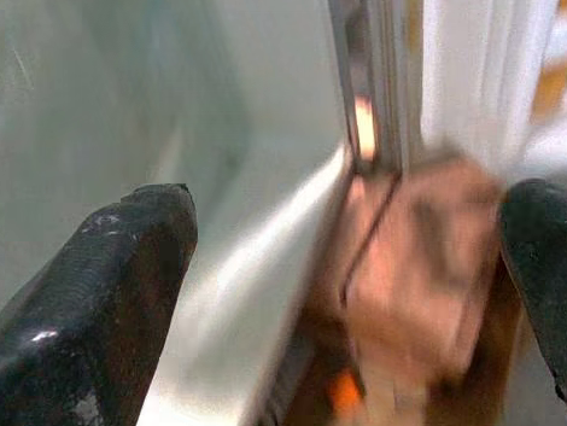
### Find the distance between point (144, 332) and the camera. Use cm. Tell me briefly.
Approximately 7.9 centimetres.

### Need depth of point (526, 101) from the camera. Use cm. Tell me briefly.
About 24.4 centimetres from the camera.

### Checking: how far is point (24, 197) from my camera right now? Use cm. Tell me briefly.
That's 24.4 centimetres.

